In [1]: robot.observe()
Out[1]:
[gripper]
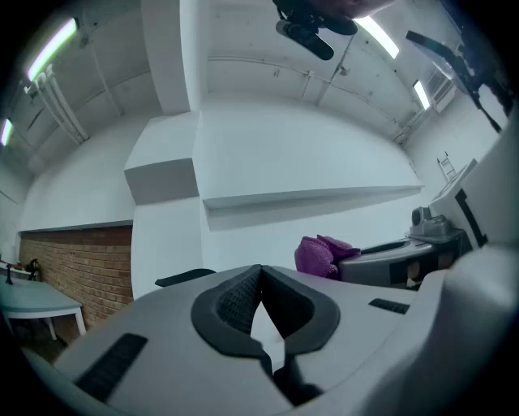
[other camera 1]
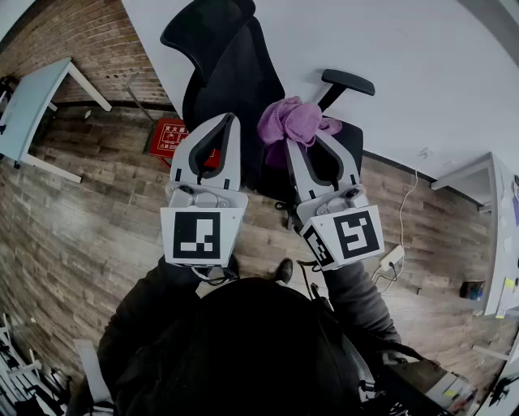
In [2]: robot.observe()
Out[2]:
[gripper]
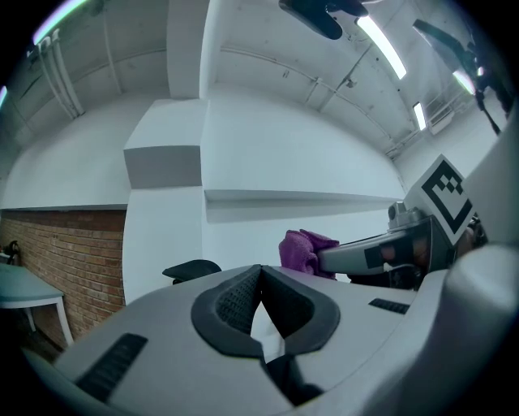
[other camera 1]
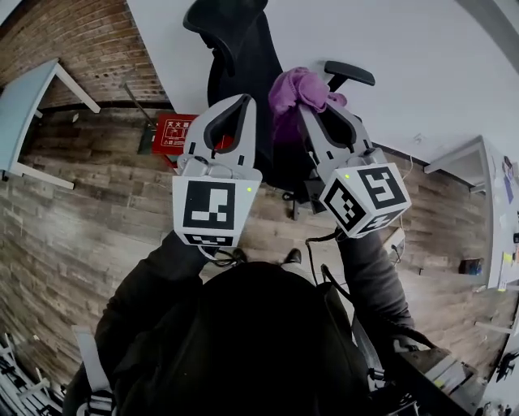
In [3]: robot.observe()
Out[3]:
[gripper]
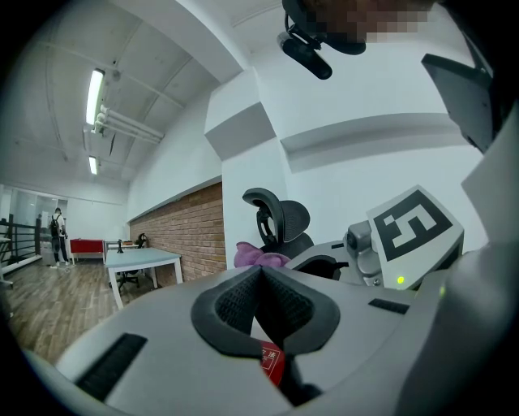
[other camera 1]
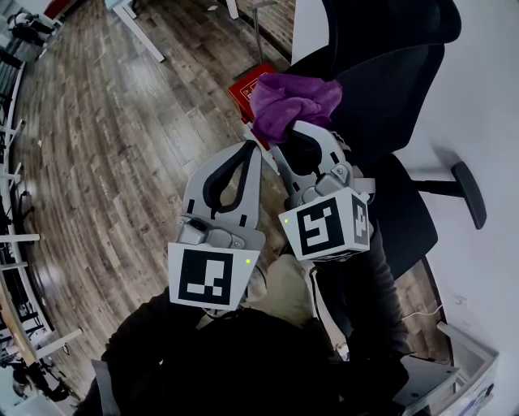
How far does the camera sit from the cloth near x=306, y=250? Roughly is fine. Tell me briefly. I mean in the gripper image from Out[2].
Around 0.14 metres.
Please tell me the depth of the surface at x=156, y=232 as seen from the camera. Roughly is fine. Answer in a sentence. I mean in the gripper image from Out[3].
It's about 1.71 metres away.
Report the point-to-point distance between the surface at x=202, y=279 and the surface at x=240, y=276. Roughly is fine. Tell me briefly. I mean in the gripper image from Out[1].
Close to 0.03 metres.
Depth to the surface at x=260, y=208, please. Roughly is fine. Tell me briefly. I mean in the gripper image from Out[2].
Approximately 0.89 metres.
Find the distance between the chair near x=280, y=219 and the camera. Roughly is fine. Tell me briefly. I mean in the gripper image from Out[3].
Looks like 0.21 metres.
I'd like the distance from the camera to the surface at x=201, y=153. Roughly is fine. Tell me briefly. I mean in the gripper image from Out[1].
Approximately 0.72 metres.
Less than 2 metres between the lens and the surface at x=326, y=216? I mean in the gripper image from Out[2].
yes
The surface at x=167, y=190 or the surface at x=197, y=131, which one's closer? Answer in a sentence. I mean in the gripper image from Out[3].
The surface at x=197, y=131 is closest.
